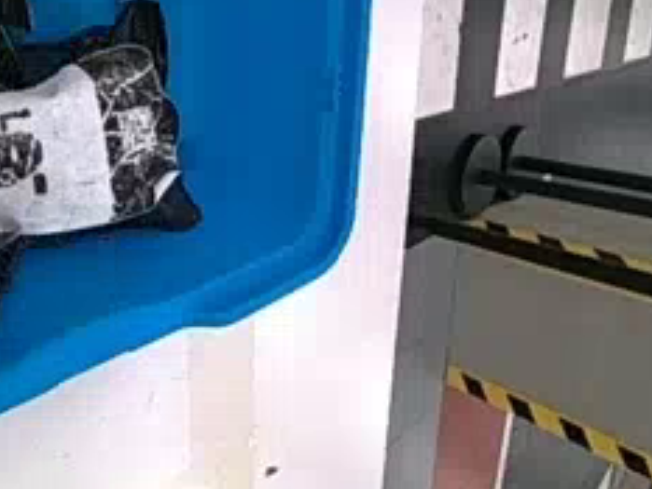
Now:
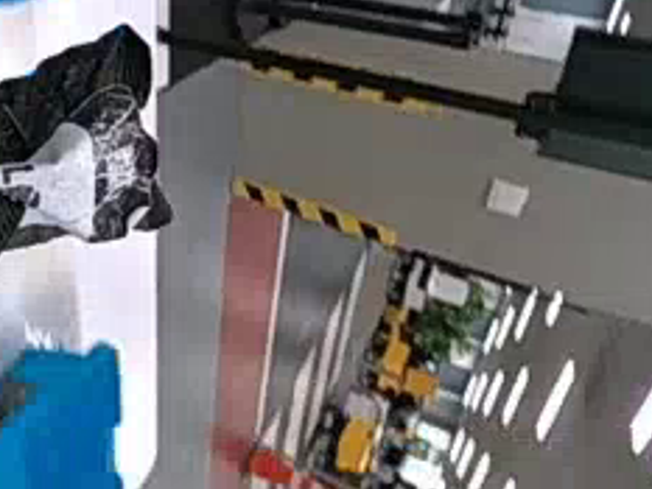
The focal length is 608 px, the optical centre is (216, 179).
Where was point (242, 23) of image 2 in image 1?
[466, 198]
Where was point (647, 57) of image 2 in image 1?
out of view
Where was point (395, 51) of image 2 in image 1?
out of view
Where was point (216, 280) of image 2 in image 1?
[422, 484]
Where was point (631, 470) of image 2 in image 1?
out of view
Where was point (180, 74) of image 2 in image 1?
hidden
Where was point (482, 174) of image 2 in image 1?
out of view
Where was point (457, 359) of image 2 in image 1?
out of view
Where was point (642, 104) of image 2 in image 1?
out of view
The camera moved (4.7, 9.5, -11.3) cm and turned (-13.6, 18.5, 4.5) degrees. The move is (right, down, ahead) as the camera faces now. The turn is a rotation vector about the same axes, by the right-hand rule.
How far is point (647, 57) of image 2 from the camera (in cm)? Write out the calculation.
Match in image 1: out of view, so can't triangulate
Depth: about 135.5 cm
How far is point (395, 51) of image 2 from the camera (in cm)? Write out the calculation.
Match in image 1: out of view, so can't triangulate
Depth: about 264.5 cm
